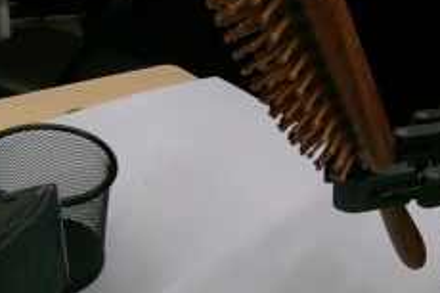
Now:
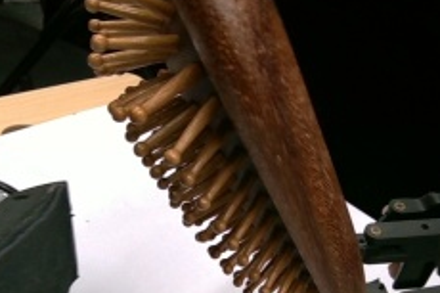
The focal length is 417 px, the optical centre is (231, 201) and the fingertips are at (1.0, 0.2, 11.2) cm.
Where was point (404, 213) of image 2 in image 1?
[426, 119]
